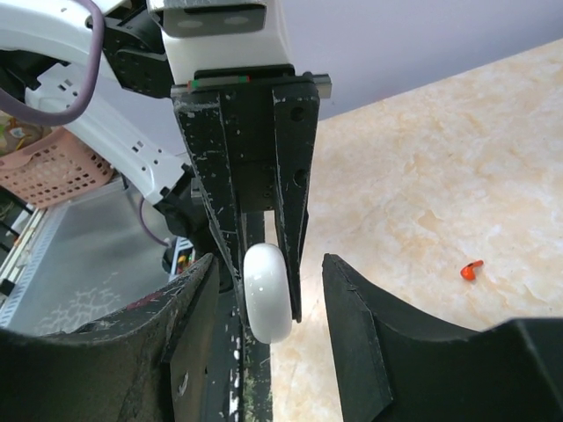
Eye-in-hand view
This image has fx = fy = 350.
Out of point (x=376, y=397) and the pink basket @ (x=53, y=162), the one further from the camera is the pink basket @ (x=53, y=162).
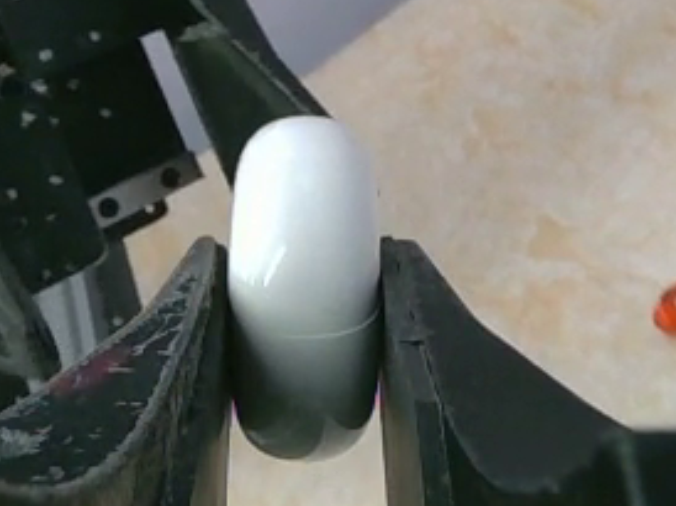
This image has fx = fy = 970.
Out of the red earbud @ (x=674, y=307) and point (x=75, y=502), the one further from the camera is the red earbud @ (x=674, y=307).
